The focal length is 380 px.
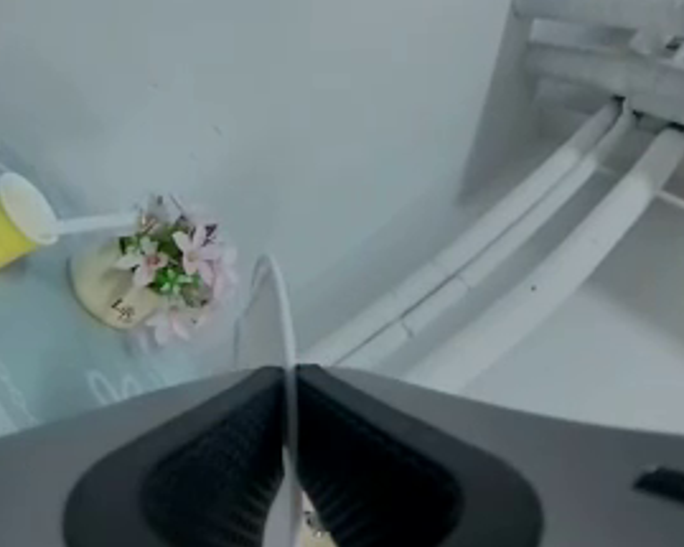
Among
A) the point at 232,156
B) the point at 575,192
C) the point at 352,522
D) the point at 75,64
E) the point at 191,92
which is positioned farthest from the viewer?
the point at 575,192

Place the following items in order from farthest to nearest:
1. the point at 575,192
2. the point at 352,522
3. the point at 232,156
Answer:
the point at 575,192 > the point at 232,156 > the point at 352,522

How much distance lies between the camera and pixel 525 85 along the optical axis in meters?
1.170

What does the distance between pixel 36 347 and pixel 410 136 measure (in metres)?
0.986

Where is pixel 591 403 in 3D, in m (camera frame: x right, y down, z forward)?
(0.530, 0.292, 0.783)

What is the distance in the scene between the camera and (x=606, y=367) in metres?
0.812

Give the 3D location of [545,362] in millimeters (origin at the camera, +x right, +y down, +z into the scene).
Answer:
(465, 215, 872)

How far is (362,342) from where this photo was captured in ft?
2.673

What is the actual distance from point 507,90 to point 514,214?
0.537 metres

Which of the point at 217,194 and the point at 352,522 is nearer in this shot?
the point at 352,522

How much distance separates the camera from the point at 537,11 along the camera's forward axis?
942 millimetres

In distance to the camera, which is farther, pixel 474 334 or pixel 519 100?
pixel 519 100

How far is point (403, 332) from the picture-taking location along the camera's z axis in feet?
2.619

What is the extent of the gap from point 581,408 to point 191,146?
0.994 m

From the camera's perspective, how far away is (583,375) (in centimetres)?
82.2

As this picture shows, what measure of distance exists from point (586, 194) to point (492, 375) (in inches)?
19.24

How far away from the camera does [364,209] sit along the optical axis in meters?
1.080

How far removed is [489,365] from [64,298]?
0.712m

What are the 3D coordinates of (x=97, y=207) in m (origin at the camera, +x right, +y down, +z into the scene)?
(-0.505, -0.121, 0.689)

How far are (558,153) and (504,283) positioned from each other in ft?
1.335

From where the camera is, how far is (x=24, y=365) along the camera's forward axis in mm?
262

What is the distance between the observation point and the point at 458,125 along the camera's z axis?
3.617ft

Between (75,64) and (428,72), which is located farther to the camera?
(428,72)
